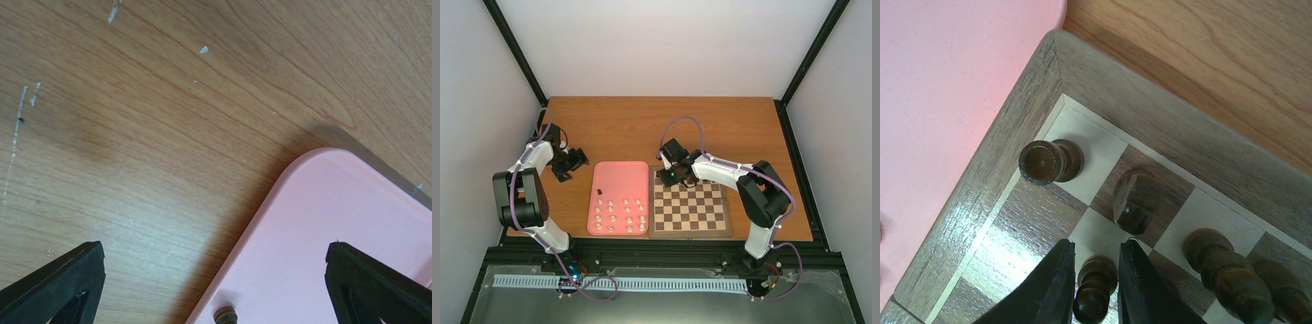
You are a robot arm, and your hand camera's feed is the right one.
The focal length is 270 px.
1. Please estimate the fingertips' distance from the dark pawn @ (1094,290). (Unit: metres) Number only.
0.013
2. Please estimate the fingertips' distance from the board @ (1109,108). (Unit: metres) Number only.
0.056
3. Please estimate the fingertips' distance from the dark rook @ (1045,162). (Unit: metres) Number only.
0.041
